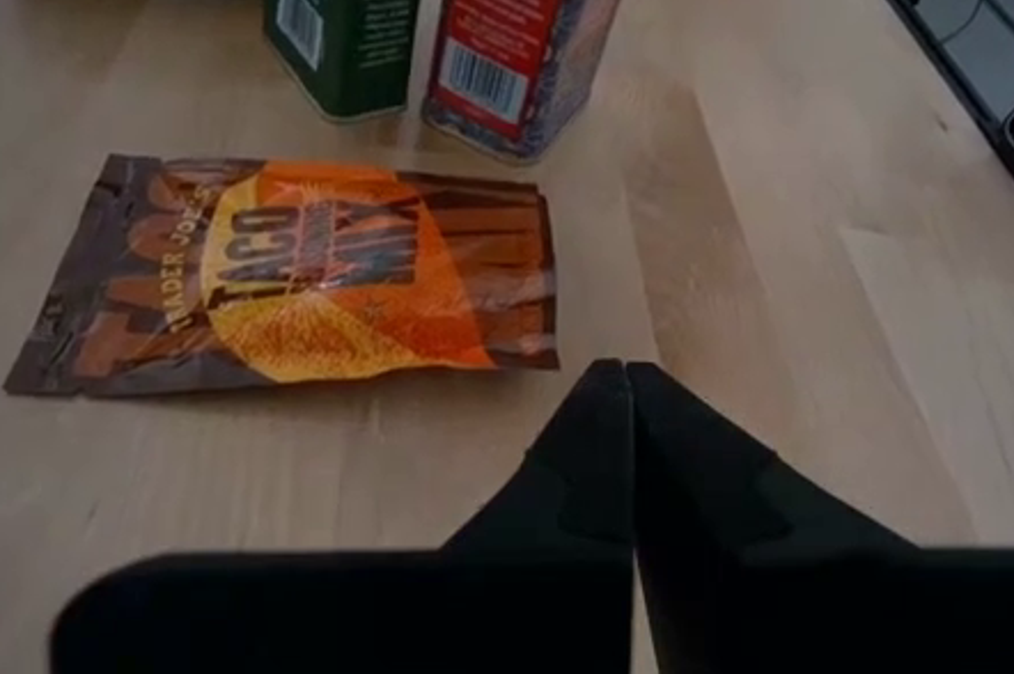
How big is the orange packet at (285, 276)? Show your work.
Actual size ≈ 12.4 cm
Opposite edges: (53, 276), (554, 276)
Apparent size = 554 - 53 = 501 px
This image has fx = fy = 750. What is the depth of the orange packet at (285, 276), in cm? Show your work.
Depth = focal length * actual size / apparent size = 750 * 12.4 / 501 = 18.6 cm
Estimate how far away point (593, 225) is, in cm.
24.7
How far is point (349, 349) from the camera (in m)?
0.18
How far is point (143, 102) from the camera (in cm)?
23.0
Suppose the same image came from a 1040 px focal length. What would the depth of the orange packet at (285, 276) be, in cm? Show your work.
Depth = focal length * actual size / apparent size = 1040 * 12.4 / 501 = 25.7 cm
